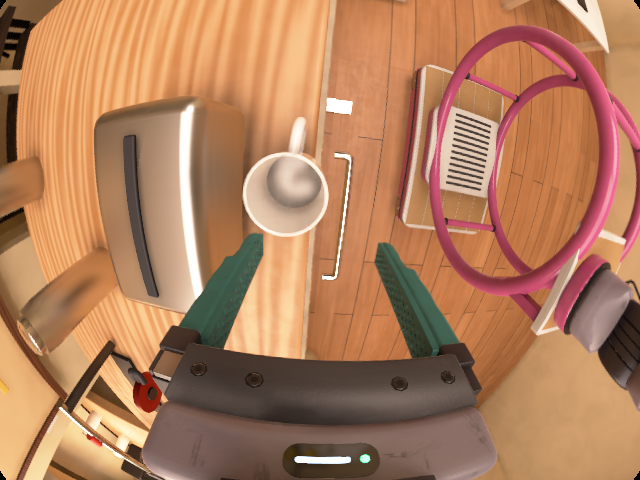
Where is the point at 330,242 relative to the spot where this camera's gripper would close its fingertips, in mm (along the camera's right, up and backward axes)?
(59, -8, -1162)

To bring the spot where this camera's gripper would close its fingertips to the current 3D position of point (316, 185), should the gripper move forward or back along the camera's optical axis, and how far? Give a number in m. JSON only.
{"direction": "forward", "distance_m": 0.118}

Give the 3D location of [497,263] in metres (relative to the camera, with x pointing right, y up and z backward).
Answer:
(1.300, -0.172, -1.400)

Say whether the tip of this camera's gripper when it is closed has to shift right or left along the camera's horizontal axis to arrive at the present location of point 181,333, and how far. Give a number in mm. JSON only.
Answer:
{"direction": "left", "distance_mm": 48}

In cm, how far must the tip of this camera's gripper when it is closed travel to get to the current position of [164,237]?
13.8

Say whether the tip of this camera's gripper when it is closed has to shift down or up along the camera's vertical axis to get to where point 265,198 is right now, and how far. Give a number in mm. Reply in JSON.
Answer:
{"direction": "up", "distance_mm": 54}

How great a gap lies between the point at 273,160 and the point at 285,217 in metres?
0.066

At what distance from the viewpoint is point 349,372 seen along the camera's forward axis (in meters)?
0.055

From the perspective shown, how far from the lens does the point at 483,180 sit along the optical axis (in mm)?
910

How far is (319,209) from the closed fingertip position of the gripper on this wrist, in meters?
0.071

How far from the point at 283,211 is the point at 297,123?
0.364ft

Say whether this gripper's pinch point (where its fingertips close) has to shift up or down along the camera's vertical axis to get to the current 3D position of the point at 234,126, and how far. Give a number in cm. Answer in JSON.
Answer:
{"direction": "up", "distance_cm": 12.2}

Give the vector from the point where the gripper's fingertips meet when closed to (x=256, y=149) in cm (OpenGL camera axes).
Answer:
(-7.9, 11.8, -10.5)

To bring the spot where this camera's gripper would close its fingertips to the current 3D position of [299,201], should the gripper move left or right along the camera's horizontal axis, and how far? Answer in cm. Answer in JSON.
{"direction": "left", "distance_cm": 2.6}

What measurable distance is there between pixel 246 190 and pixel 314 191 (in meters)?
0.103

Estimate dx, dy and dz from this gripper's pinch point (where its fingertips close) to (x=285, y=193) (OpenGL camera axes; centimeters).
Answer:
(-4.3, 6.4, -12.1)

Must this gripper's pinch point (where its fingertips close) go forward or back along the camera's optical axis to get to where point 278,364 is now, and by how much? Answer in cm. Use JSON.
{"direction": "back", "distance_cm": 11.2}

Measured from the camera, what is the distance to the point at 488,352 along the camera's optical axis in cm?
182.9

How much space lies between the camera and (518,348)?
1872mm

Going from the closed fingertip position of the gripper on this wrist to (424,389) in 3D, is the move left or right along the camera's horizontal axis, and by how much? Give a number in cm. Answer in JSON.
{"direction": "right", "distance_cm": 2.7}
